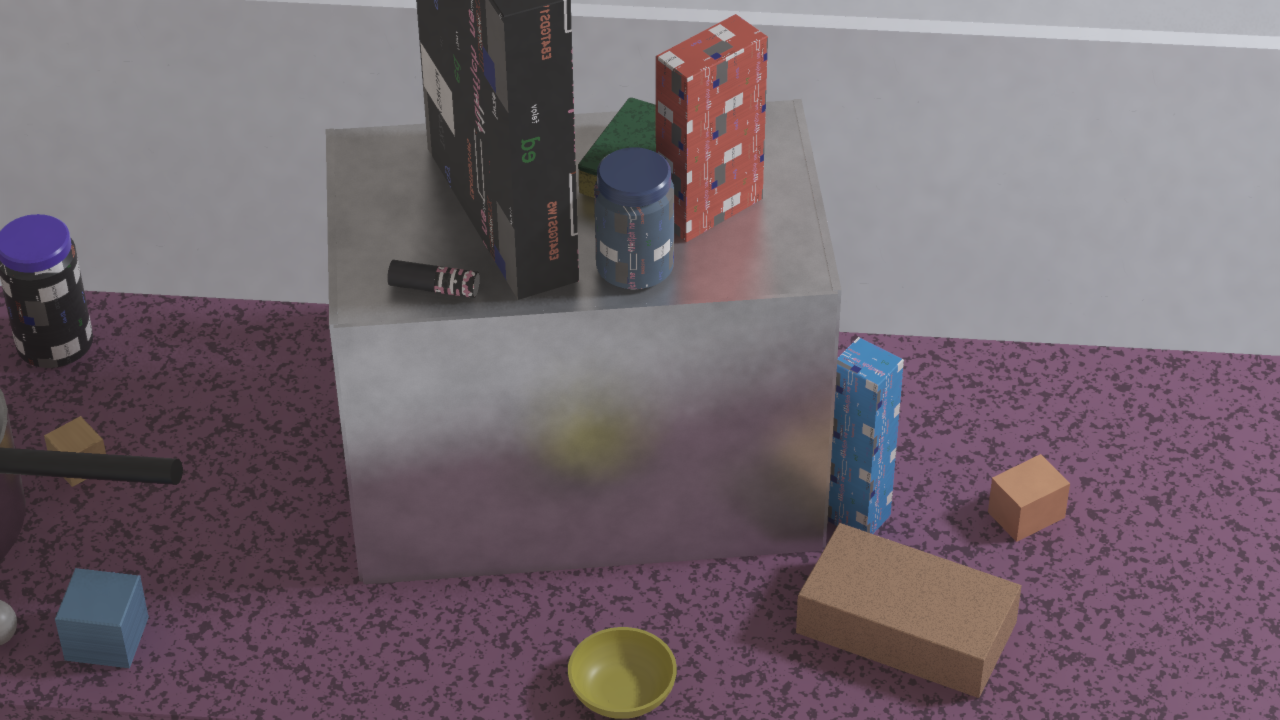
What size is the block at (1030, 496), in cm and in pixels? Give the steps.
True size ~ 7.2 cm
Opposite edges: (992, 516), (1065, 479)
Size in pixels = sqrt((1065 - 992)**2 + (516 - 479)**2) = 82 px
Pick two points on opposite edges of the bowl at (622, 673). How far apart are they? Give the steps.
True size ~ 8.9 cm
Opposite edges: (568, 673), (676, 673)
Size in pixels = 676 - 568 = 108 px
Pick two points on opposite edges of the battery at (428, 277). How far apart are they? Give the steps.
True size ~ 7.3 cm
Opposite edges: (388, 272), (478, 285)
Size in pixels = sqrt((478 - 388)**2 + (285 - 272)**2) = 91 px
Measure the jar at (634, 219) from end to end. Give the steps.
True size ~ 11.2 cm
Opposite edges: (634, 147), (634, 288)
Size in pixels = 288 - 147 = 141 px
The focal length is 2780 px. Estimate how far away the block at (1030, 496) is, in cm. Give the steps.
Depth = focal length * true size / size in pixels = 2780 * 7.2 / 82 = 244.1 cm
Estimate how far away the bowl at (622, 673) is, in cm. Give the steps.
Depth = focal length * true size / size in pixels = 2780 * 8.9 / 108 = 229.1 cm
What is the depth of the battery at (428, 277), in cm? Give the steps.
Depth = focal length * true size / size in pixels = 2780 * 7.3 / 91 = 223.0 cm
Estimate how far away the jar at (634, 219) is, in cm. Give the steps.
Depth = focal length * true size / size in pixels = 2780 * 11.2 / 141 = 220.8 cm
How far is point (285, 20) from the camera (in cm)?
279.5
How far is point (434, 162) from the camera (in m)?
2.312
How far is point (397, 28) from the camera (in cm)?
279.0
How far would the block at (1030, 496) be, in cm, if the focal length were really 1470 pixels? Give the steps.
Depth = focal length * true size / size in pixels = 1470 * 7.2 / 82 = 129.1 cm
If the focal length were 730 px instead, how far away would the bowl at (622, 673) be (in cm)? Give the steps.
Depth = focal length * true size / size in pixels = 730 * 8.9 / 108 = 60.2 cm
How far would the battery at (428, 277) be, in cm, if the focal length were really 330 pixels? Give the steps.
Depth = focal length * true size / size in pixels = 330 * 7.3 / 91 = 26.5 cm
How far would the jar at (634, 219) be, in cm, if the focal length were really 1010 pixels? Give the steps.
Depth = focal length * true size / size in pixels = 1010 * 11.2 / 141 = 80.2 cm
